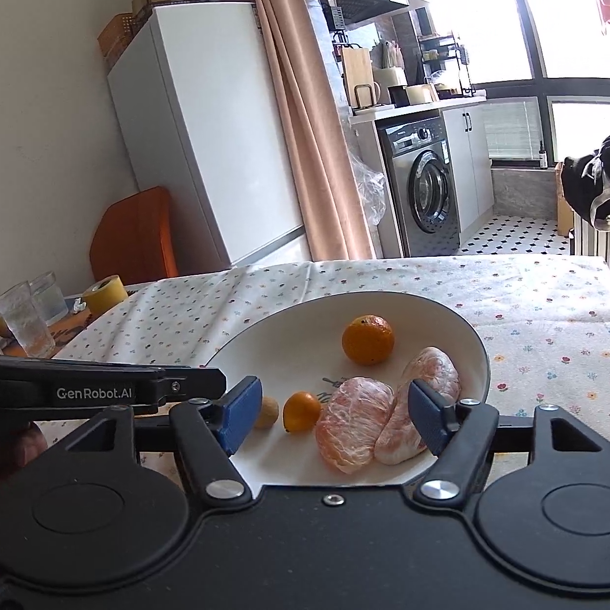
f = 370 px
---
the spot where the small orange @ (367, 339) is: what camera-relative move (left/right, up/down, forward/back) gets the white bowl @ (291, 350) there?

Right 6.0 cm; up 1.3 cm; back 3.5 cm.

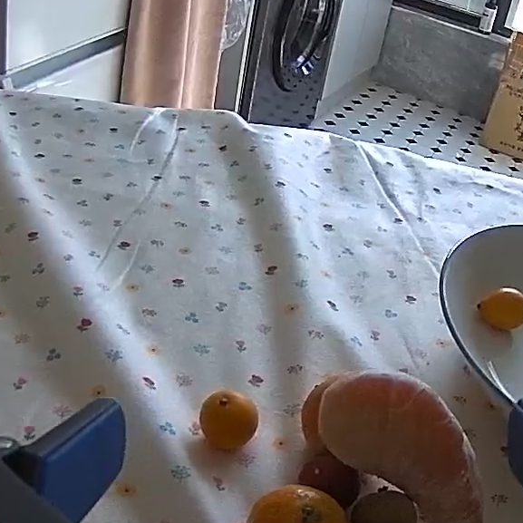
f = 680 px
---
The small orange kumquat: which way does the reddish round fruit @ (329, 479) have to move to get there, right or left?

Left.

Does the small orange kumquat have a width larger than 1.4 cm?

Yes.

